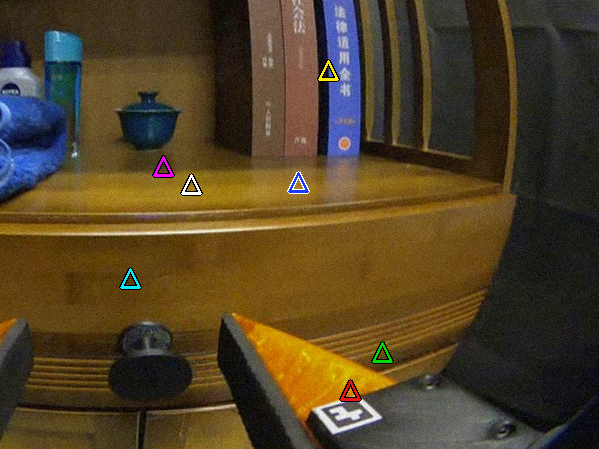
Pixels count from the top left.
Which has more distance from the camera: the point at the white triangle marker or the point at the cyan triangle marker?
the point at the white triangle marker
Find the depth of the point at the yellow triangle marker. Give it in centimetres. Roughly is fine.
38cm
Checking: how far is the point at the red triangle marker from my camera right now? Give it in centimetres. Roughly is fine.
10cm
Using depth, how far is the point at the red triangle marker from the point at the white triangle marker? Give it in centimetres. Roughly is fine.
19cm
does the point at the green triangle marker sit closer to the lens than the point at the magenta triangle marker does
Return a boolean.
true
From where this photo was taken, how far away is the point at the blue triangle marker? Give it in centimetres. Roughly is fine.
28cm
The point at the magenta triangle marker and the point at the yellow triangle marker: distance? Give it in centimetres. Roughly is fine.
21cm
